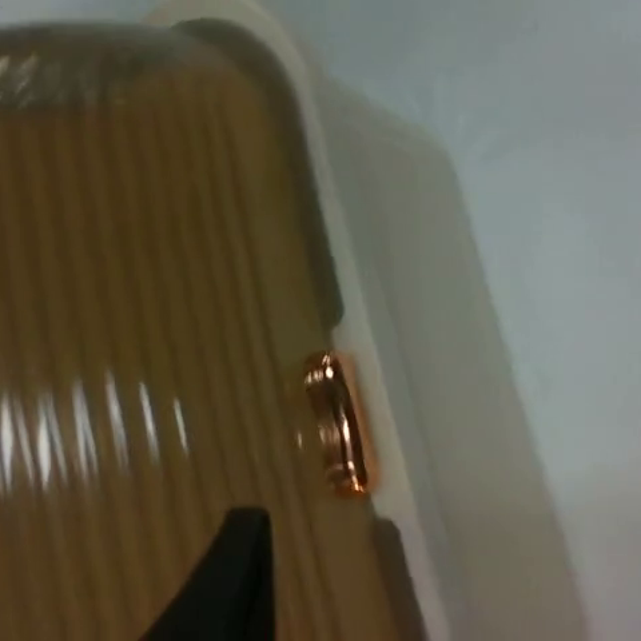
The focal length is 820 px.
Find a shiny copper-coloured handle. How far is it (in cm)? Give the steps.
Location: (329, 374)
Opposite edges: (323, 352), (356, 494)
Apparent span = √((356 - 323)² + (494 - 352)²) = 146 px
Physical span ≈ 4.4 cm
Distance from the camera = focal length · physical span / apparent span = 820 · 4.4 / 146 = 24.7 cm
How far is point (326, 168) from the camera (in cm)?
27.5
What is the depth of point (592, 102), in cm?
33.3
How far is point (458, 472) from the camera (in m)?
0.315
